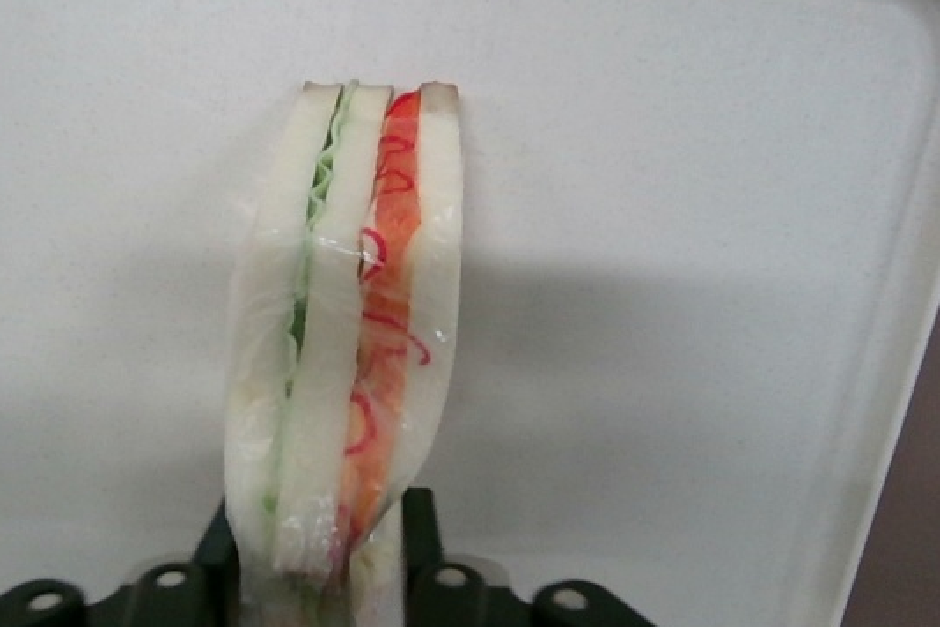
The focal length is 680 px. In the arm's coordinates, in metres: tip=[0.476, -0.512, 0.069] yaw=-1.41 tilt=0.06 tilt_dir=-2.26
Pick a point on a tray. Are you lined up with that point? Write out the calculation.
Tray: pixel (64, 60)
Where the gripper would land: (332, 522)
Offset right in the picture: about -0.077 m
Offset up in the picture: about 0.115 m
Picture right, in the arm's axes = (cos(yaw), sin(yaw)) = (cos(-1.41), sin(-1.41)) = (0.160, -0.987)
Picture up, in the arm's axes = (-sin(yaw), cos(yaw)) = (0.987, 0.160)
Move = offset right * picture right + offset up * picture up = -0.077 * (0.160, -0.987) + 0.115 * (0.987, 0.160) = (0.101, 0.094) m
Target = tip + move = (0.476, -0.512) + (0.101, 0.094) = (0.577, -0.418) m
Distance to move = sqrt(0.101^2 + 0.094^2) = 0.138 m
Lined up (within 0.02 m)? 0.138 >= 0.02, so no
